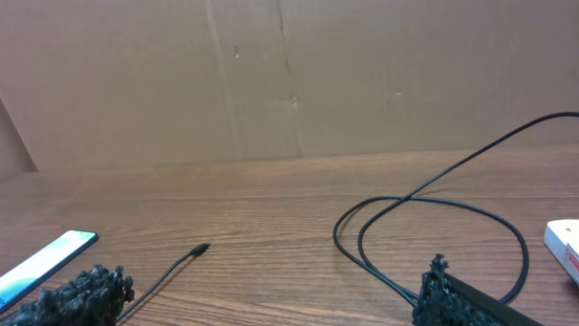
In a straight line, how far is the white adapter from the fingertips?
About 36.1 cm.
